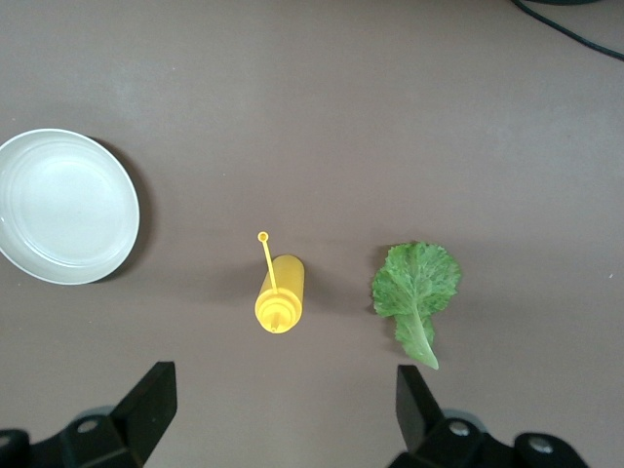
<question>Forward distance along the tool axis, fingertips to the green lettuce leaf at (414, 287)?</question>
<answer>Approx. 33.5cm.</answer>
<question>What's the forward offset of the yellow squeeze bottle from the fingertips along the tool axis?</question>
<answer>Approx. 20.9cm.</answer>
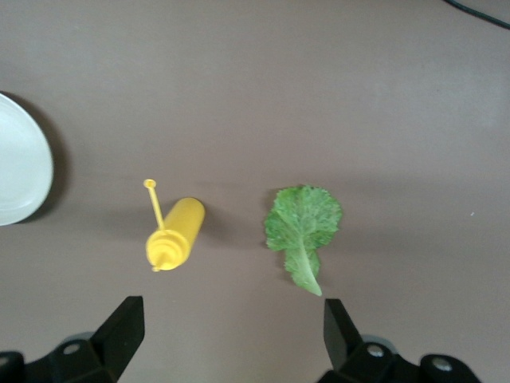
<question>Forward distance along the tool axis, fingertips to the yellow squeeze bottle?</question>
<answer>Approx. 17.1cm.</answer>
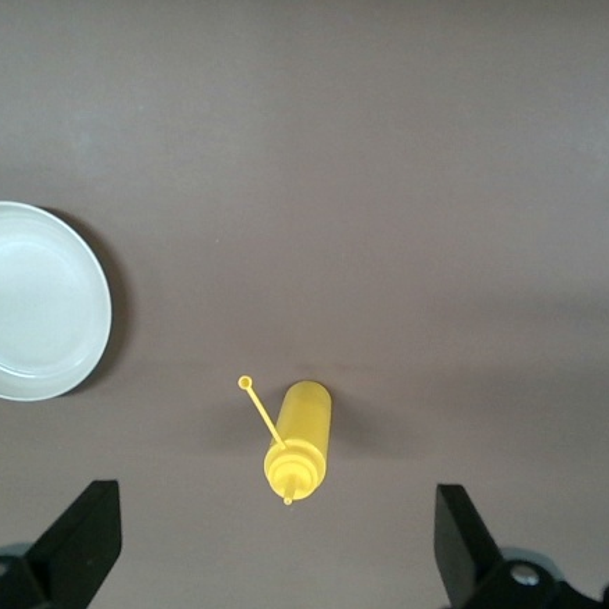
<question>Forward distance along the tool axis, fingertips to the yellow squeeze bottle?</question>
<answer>Approx. 22.6cm.</answer>
